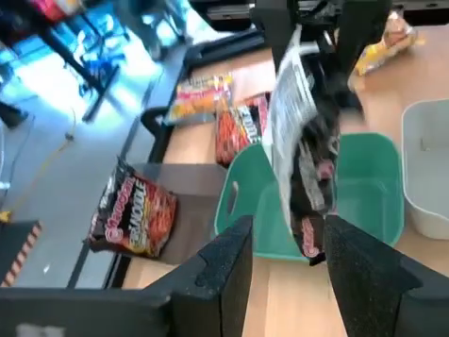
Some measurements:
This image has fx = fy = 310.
Tell me if the dark red-brown Maruchan packet at (134, 216) is wider than 5 centimeters.
1: Yes
2: No
1
